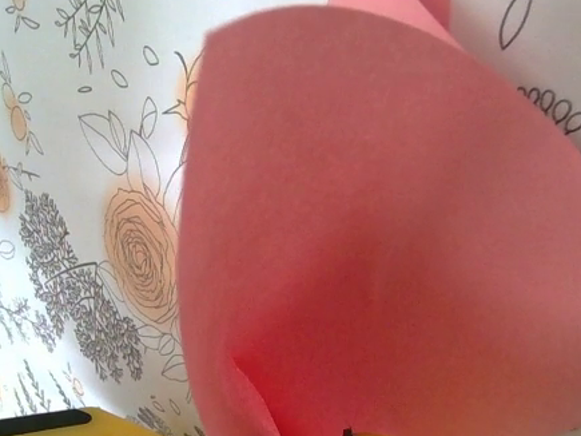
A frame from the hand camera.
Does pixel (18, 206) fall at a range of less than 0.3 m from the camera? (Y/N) Y.
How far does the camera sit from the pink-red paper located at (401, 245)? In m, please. 0.076 m.
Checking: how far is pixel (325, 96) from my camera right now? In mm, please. 70 mm.
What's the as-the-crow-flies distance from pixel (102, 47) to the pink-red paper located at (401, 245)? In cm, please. 10.1 cm.
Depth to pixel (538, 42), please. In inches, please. 2.7 in.
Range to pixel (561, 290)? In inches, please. 2.6 in.
